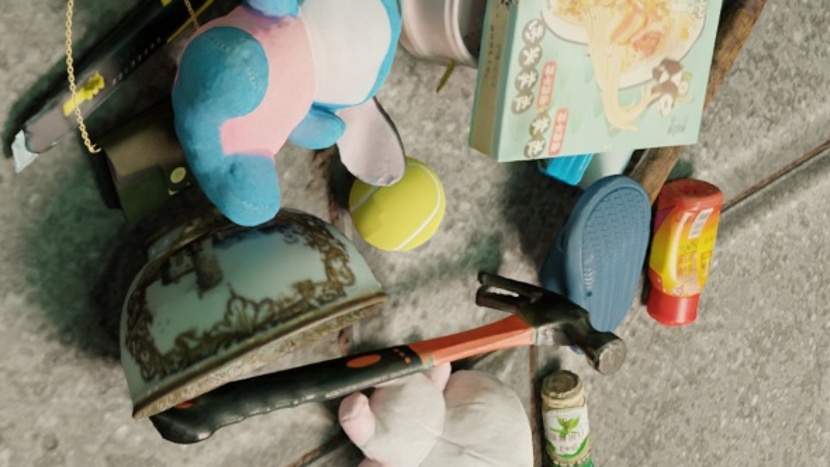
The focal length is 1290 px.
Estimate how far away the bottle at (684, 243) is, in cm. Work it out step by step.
Endpoints: (693, 177), (664, 325)
True span ≈ 13.9 cm
Apparent span = √((693 − 664)² + (325 − 177)²) = 151 px
Depth = focal length × true span ÷ apparent span = 1290 × 13.9 ÷ 151 = 118.7 cm
